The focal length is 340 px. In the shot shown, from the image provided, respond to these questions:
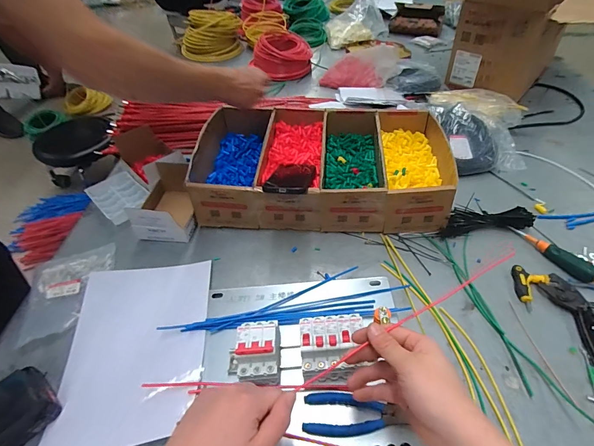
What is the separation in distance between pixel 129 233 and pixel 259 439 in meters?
0.522

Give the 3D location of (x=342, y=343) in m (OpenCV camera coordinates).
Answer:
(0.062, 0.160, 0.446)

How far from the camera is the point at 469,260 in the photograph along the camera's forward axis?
62.7 centimetres

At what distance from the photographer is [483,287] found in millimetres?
575

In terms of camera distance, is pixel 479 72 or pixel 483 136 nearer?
pixel 483 136

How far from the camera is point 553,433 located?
1.390 feet

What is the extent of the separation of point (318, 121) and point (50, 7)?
53.6 centimetres

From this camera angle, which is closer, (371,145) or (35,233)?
(371,145)

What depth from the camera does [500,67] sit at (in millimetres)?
990

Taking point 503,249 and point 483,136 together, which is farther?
point 483,136

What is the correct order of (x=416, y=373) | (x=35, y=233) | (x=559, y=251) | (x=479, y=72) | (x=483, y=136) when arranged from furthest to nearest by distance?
(x=35, y=233)
(x=479, y=72)
(x=483, y=136)
(x=559, y=251)
(x=416, y=373)

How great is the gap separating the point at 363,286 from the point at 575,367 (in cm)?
34.1

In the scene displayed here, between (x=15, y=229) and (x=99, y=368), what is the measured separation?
38.85 inches

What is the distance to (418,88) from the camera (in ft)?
3.565

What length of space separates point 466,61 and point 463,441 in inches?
44.22

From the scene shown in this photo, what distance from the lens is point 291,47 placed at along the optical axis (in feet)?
4.189

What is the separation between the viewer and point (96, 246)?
695mm

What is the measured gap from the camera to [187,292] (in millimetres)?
594

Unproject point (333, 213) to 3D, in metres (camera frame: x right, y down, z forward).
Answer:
(0.073, -0.018, 0.657)

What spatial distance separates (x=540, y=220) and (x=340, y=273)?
0.461 m

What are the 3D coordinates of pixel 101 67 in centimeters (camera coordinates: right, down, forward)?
(-27.9, -22.4, 51.1)

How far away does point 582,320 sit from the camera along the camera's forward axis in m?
0.517

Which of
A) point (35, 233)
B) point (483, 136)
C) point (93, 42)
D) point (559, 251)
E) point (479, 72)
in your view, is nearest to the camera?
point (93, 42)
